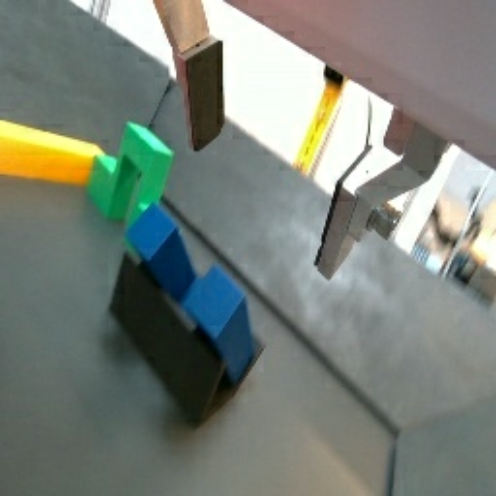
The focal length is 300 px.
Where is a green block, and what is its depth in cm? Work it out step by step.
Location: (123, 188)
Endpoints: (99, 208), (162, 141)
Apparent size = √((162 - 99)² + (208 - 141)²) = 92 px
Real size ≈ 11.3 cm
Depth = focal length · real size / apparent size = 300 · 11.3 / 92 = 36.8 cm
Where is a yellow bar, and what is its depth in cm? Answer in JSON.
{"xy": [24, 152], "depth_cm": 36.1}
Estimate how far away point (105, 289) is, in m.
0.297
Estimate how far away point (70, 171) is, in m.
0.415
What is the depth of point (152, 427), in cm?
21.5
